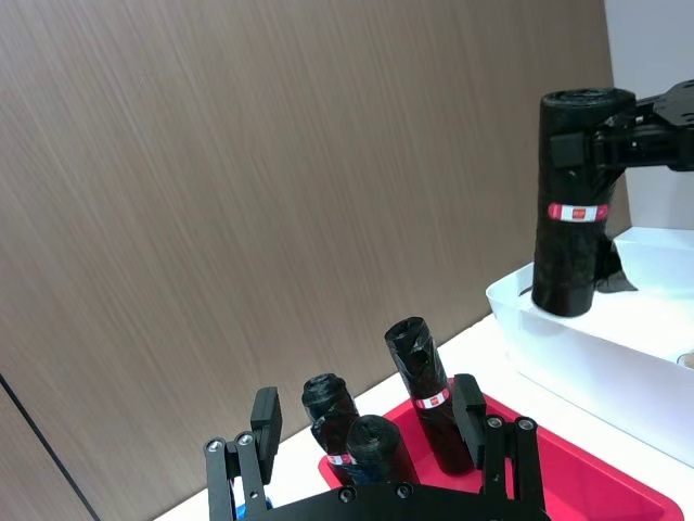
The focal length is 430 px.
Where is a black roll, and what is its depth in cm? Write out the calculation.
Pixel: (408, 339)
Edges: (401, 322), (463, 471)
Apparent size = √((463 - 401)² + (471 - 322)²) = 161 px
Real size ≈ 16.1 cm
Distance = focal length · real size / apparent size = 430 · 16.1 / 161 = 43.0 cm
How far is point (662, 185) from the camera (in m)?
0.74
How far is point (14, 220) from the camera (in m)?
0.42
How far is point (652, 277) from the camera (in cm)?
52.8
